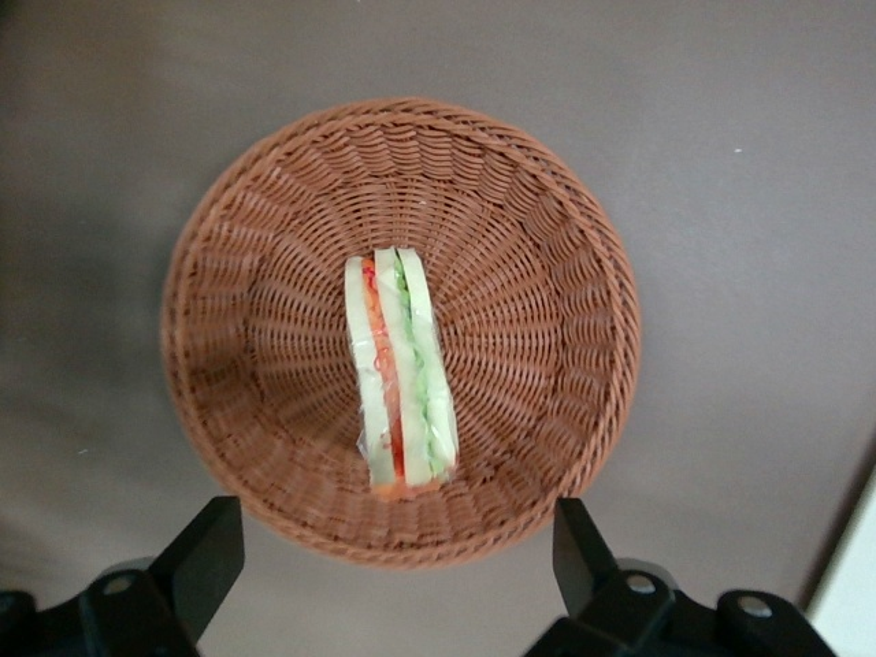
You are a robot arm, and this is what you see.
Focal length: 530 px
Question: To put the basket at (522,252) at the sandwich, which way in the frame must it move? Answer with up or down.
Answer: down

Question: If the gripper were moved 5.4 centimeters forward, would its fingertips pass beyond the sandwich? Answer yes or no.
Answer: No

Question: Horizontally in the image, which side of the gripper is the basket at (522,252) on?
Answer: right

